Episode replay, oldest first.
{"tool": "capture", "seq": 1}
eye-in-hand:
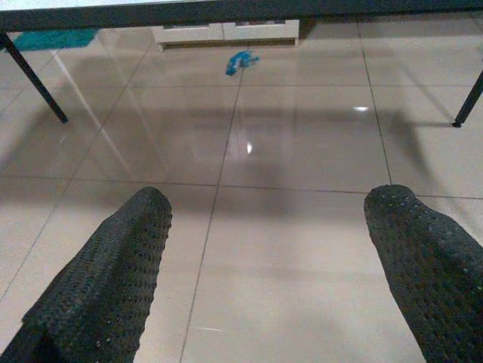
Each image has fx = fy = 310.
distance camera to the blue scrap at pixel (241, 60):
139.3 cm
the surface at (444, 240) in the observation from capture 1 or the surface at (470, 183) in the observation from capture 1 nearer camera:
the surface at (444, 240) in the observation from capture 1
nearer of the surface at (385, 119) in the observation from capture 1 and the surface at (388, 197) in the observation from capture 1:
the surface at (388, 197) in the observation from capture 1
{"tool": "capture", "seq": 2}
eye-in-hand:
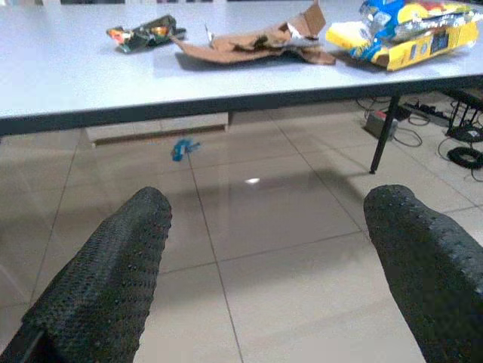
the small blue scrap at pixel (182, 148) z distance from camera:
148.0 cm
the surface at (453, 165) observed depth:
151.7 cm
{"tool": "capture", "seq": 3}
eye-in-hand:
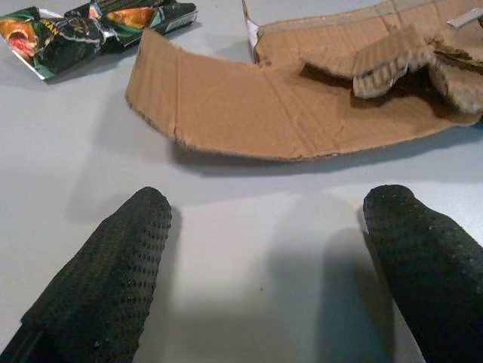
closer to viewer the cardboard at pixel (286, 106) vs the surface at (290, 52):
the cardboard at pixel (286, 106)
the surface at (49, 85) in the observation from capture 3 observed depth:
17.5 cm
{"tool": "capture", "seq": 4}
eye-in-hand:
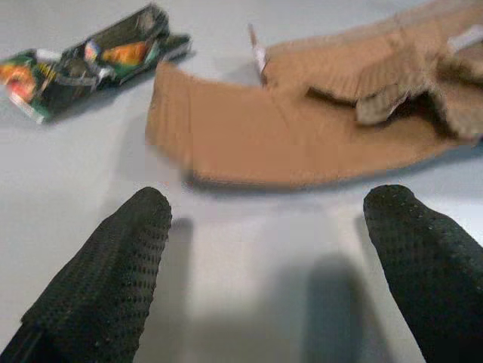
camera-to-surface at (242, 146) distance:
13.6 cm
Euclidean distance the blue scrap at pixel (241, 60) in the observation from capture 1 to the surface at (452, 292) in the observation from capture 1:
144.6 cm
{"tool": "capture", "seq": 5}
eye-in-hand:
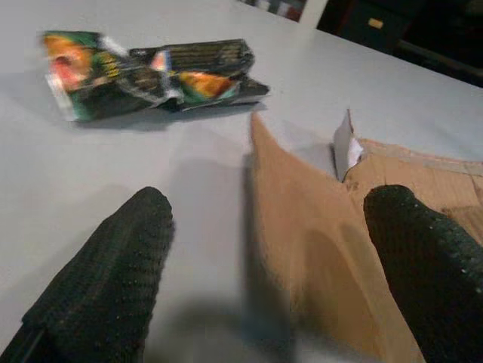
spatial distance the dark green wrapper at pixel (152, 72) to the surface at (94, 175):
6.1 cm
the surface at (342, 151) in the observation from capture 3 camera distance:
11.9 cm
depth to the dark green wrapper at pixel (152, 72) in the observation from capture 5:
15.0 cm
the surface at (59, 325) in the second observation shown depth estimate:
5.4 cm
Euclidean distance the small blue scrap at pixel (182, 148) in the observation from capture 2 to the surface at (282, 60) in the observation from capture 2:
109.1 cm
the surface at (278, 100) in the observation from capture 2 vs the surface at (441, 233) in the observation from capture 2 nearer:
the surface at (441, 233) in the observation from capture 2
